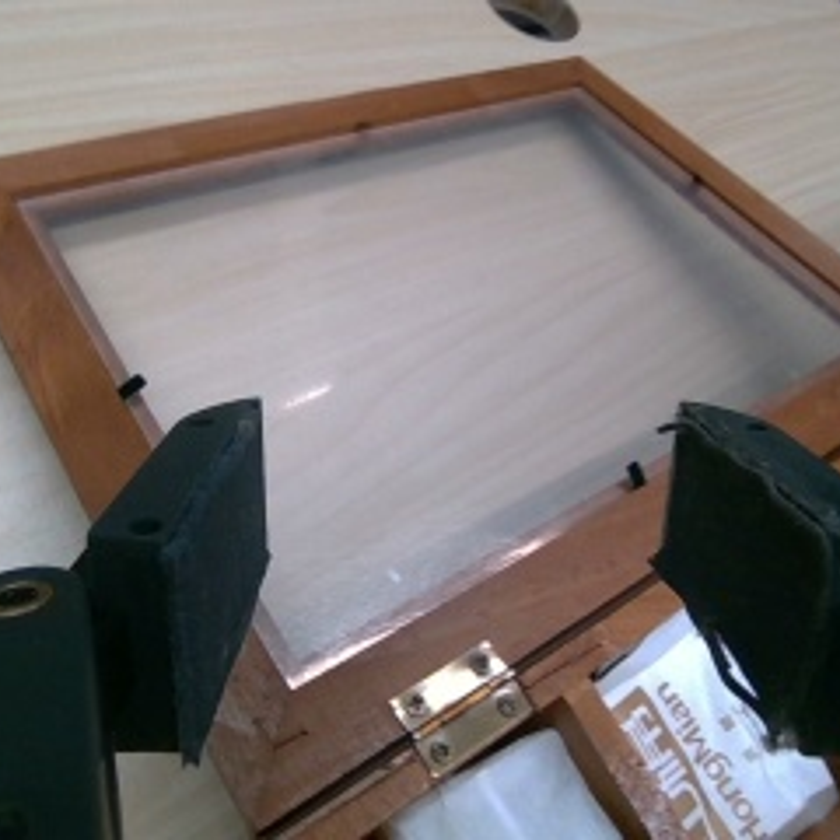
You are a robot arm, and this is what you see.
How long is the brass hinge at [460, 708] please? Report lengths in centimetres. 2
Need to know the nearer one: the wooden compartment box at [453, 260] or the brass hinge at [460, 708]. brass hinge
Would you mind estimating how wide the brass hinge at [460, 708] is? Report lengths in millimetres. 16
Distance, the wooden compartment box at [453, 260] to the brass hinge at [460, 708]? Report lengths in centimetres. 17
